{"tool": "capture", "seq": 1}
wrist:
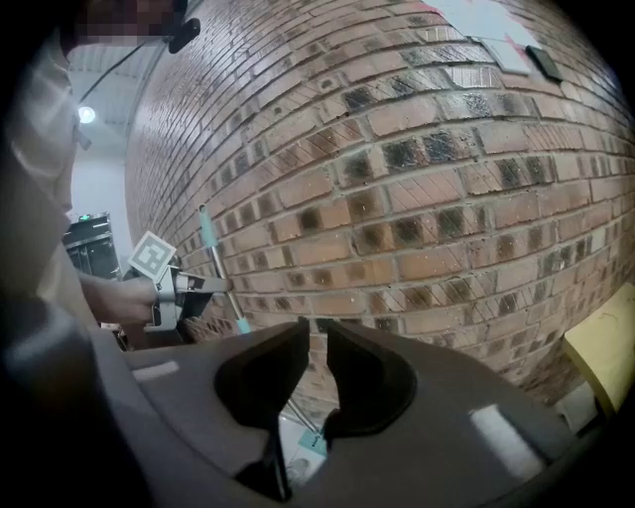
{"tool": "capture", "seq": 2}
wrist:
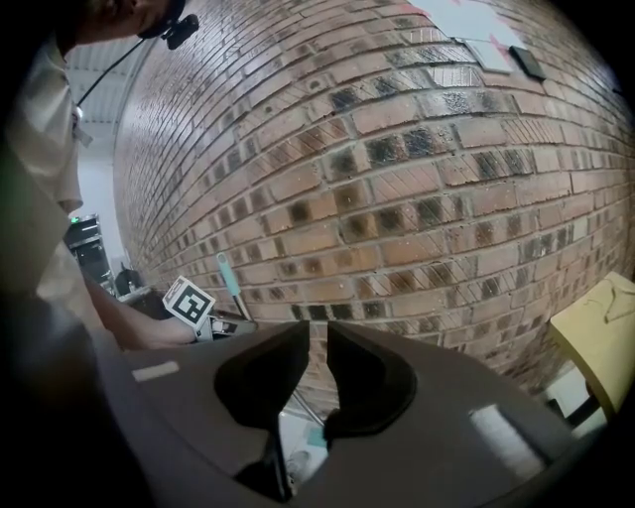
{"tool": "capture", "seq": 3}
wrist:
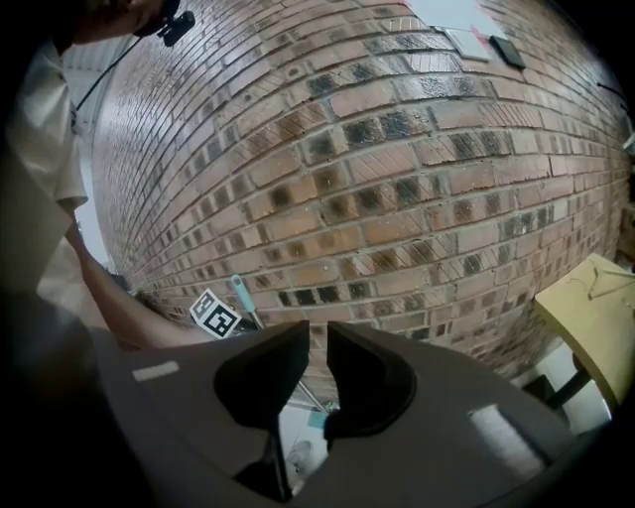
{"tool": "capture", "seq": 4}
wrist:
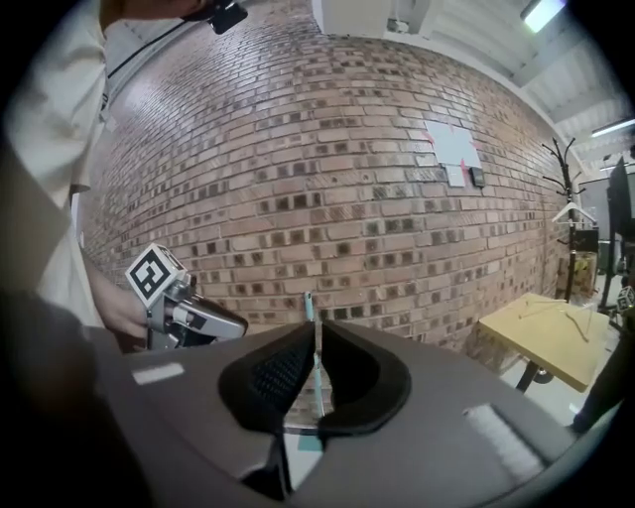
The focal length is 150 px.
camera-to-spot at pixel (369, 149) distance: 48.2cm.
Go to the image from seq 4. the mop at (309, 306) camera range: 53.1cm.
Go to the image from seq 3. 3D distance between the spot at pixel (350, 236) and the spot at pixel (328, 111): 23.7cm.
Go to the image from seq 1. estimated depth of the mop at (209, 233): 27.5cm.
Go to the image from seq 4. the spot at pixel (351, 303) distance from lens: 52.2cm.
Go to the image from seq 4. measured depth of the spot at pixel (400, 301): 51.0cm.
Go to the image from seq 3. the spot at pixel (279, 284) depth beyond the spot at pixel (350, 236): 8.4cm.
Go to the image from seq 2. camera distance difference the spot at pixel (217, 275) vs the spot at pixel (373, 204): 21.4cm.
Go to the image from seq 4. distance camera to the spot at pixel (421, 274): 49.8cm.
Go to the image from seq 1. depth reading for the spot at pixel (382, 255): 24.1cm.
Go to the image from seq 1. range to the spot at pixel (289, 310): 36.0cm.
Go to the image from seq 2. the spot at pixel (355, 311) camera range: 31.7cm.
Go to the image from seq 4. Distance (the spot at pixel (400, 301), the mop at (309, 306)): 34.6cm.
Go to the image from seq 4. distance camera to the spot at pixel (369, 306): 51.8cm.
